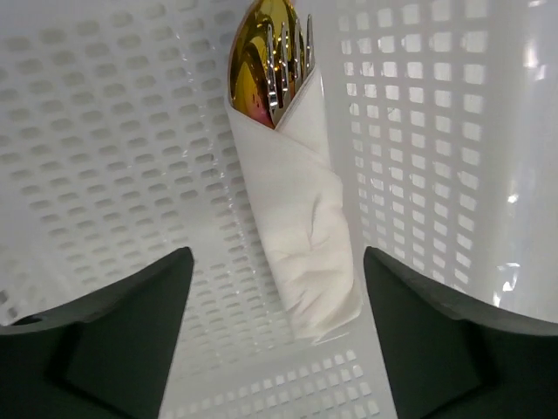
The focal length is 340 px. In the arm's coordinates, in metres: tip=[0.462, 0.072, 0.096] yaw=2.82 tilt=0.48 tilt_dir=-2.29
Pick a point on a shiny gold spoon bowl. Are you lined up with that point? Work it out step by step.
Shiny gold spoon bowl: pixel (248, 78)
Going straight down, the gripper lands at: (259, 205)
Gap right in the image ~ -0.004 m
Gap up in the image ~ 0.068 m
Image right, in the arm's axes = (cos(yaw), sin(yaw)) = (cos(2.82), sin(2.82)) = (-0.949, 0.316)
Image up, in the arm's axes = (-sin(yaw), cos(yaw)) = (-0.316, -0.949)
Move = gap right * image right + gap up * image up = -0.004 * (-0.949, 0.316) + 0.068 * (-0.316, -0.949) = (-0.018, -0.066) m
Target = tip + move = (0.462, 0.072) + (-0.018, -0.066) = (0.444, 0.006) m
Distance to move = sqrt((-0.018)**2 + (-0.066)**2) = 0.068 m
Lined up (within 0.02 m)? 0.068 >= 0.02, so no
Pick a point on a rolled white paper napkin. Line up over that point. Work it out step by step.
Rolled white paper napkin: pixel (305, 243)
Going straight down, the gripper lands at: (259, 205)
Gap right in the image ~ 0.027 m
Gap up in the image ~ -0.028 m
Image right, in the arm's axes = (cos(yaw), sin(yaw)) = (cos(2.82), sin(2.82)) = (-0.949, 0.316)
Image up, in the arm's axes = (-sin(yaw), cos(yaw)) = (-0.316, -0.949)
Move = gap right * image right + gap up * image up = 0.027 * (-0.949, 0.316) + (-0.028) * (-0.316, -0.949) = (-0.017, 0.035) m
Target = tip + move = (0.462, 0.072) + (-0.017, 0.035) = (0.445, 0.107) m
Distance to move = sqrt((-0.017)**2 + 0.035**2) = 0.039 m
Lined up to begin with (within 0.02 m)? 0.039 >= 0.02, so no
